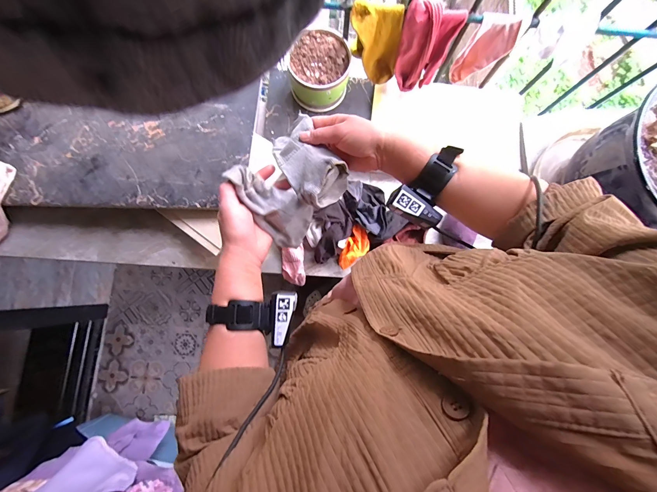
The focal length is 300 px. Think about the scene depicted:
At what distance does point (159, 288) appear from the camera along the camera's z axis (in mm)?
1352

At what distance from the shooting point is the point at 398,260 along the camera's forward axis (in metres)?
0.333

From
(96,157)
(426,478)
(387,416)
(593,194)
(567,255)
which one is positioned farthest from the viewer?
(96,157)

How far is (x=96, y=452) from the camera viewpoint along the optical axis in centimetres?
70.6

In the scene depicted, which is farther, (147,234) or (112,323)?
(112,323)

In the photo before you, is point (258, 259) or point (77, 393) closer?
point (258, 259)

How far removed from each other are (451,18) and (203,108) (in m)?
0.528

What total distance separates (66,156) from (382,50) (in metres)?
0.700

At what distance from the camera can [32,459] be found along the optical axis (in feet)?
2.394

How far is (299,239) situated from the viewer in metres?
0.468

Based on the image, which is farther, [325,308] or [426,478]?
[325,308]

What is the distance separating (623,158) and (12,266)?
1.507 metres

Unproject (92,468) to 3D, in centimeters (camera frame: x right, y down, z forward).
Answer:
(-52.5, 49.6, 67.3)

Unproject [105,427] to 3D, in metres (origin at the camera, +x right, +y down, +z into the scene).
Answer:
(-0.841, 0.683, 1.139)

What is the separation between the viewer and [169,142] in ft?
2.163

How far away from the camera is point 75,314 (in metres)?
1.276

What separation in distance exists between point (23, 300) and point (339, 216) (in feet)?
3.524

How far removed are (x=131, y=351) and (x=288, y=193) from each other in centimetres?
132.2

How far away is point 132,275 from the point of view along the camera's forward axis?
4.494 ft

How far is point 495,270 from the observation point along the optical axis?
252mm

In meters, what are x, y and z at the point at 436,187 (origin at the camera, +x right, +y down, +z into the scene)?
(0.138, -0.074, 0.384)

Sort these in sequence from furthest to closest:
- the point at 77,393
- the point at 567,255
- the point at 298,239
the point at 77,393
the point at 298,239
the point at 567,255

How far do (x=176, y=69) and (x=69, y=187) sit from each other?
0.353 metres
